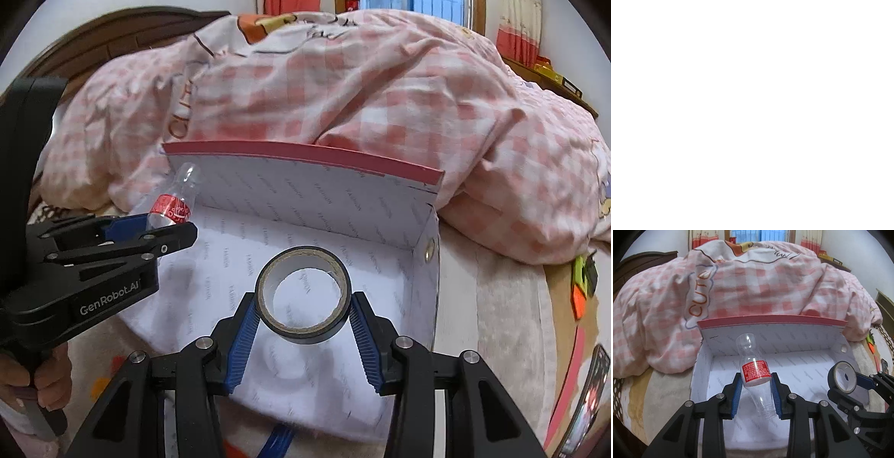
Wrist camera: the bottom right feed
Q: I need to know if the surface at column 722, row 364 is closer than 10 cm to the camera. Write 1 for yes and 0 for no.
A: 0
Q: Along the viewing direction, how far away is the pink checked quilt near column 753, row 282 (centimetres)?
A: 15.1 cm.
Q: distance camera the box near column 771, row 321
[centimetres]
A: 15.4 cm.
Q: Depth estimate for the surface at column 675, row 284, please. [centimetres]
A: 12.7 cm.
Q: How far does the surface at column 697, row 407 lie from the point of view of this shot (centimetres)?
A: 6.6 cm.
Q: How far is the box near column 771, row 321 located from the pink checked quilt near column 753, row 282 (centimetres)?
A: 7.1 cm.
